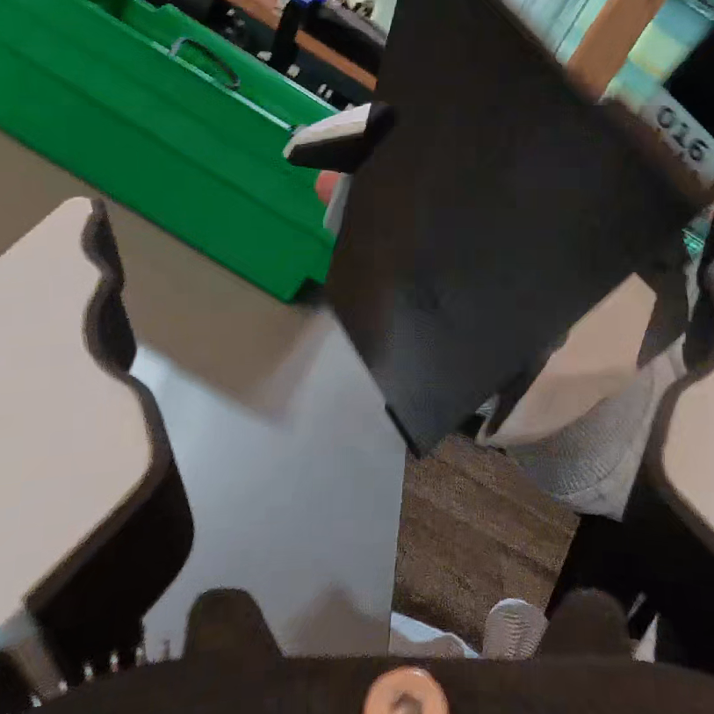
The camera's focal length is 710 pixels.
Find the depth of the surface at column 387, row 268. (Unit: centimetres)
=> 20.1
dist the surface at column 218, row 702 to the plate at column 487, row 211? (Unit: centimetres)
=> 12.0
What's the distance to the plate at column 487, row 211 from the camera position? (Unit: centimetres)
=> 15.4
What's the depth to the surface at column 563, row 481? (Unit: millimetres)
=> 371
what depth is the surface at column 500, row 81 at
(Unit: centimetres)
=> 13.5
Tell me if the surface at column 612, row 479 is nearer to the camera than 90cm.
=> yes
